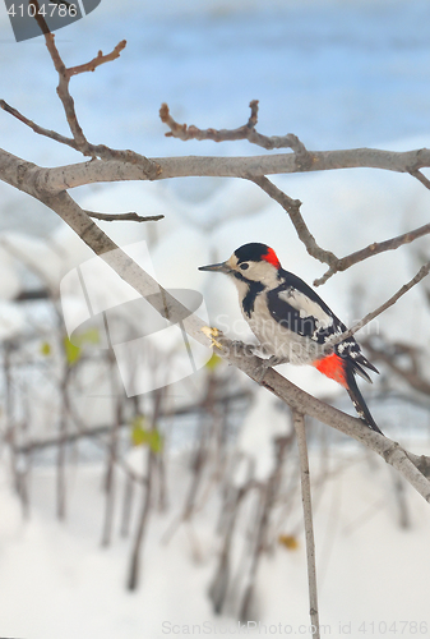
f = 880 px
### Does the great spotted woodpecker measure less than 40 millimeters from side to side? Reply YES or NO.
NO

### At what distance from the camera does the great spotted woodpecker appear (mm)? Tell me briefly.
763 millimeters or so.

